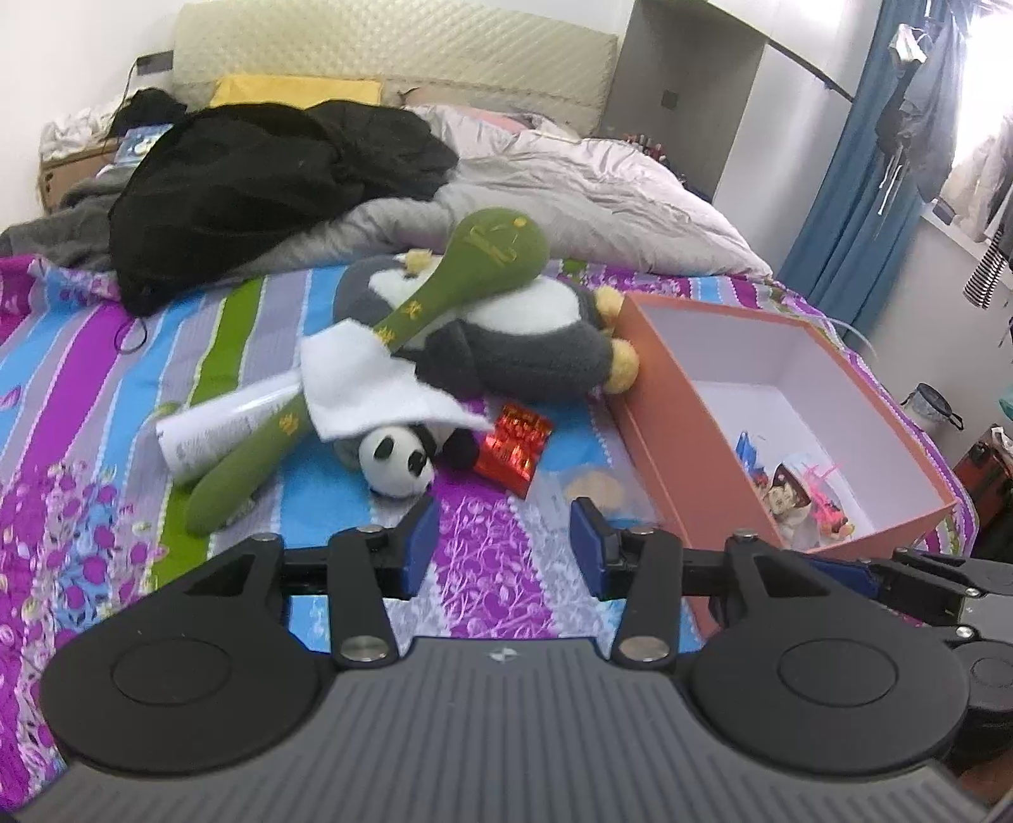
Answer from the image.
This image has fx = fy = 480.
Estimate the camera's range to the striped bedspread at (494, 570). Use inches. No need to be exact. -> 14in from the camera.
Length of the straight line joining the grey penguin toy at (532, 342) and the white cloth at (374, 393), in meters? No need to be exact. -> ~0.15m
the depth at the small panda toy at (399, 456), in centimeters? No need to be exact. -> I'd say 35cm.
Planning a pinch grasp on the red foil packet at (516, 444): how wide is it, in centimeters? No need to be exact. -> Around 6cm, I'd say.
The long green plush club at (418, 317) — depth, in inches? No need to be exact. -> I'd estimate 17in.
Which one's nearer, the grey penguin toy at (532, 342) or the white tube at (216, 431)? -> The nearer one is the white tube.
